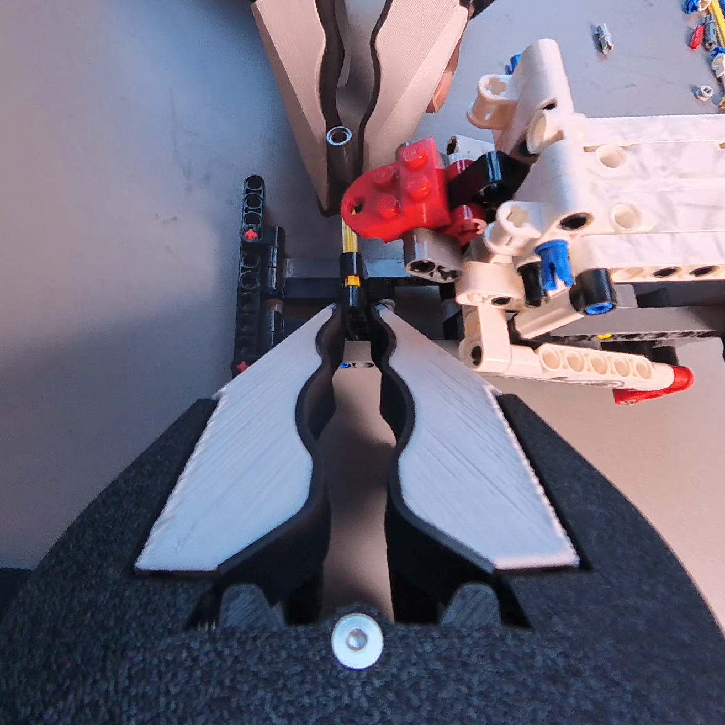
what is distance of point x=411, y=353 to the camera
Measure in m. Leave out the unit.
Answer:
0.11
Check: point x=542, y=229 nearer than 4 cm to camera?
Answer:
no
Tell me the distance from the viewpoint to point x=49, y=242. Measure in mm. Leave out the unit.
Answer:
157
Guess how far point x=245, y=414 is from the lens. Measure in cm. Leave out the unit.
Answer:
9
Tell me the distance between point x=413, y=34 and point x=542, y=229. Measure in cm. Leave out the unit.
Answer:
8
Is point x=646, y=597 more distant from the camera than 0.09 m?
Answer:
no
